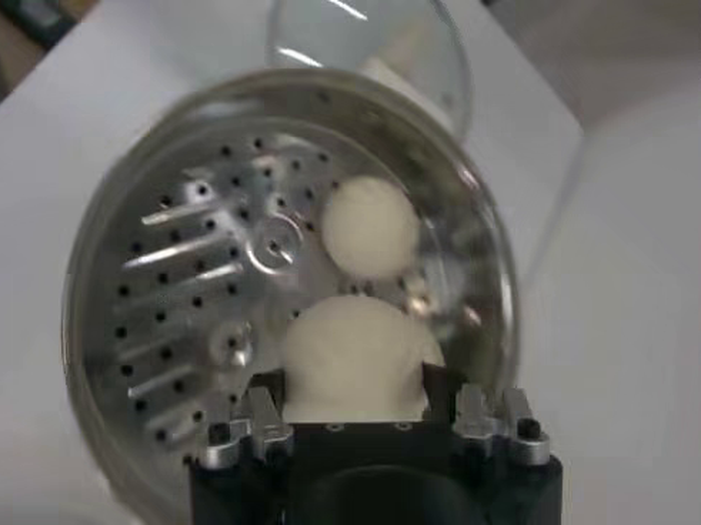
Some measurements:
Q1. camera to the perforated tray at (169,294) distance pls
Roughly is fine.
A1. 0.30 m.

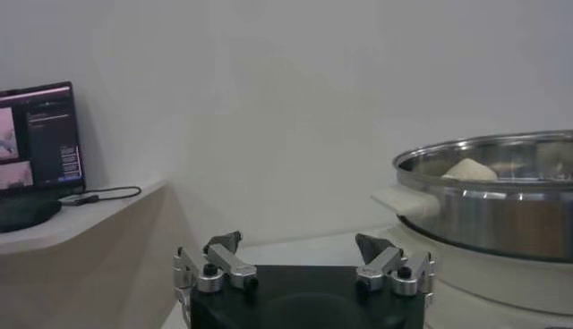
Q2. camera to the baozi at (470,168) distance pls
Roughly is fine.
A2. 0.44 m.

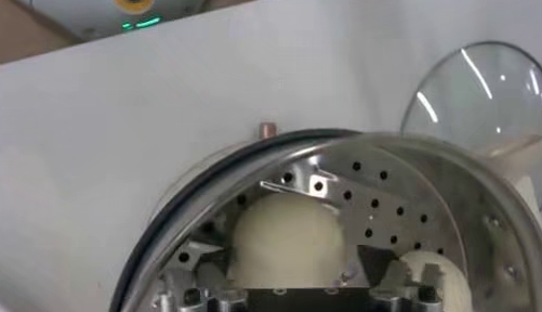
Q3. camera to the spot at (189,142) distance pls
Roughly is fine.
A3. 0.37 m.

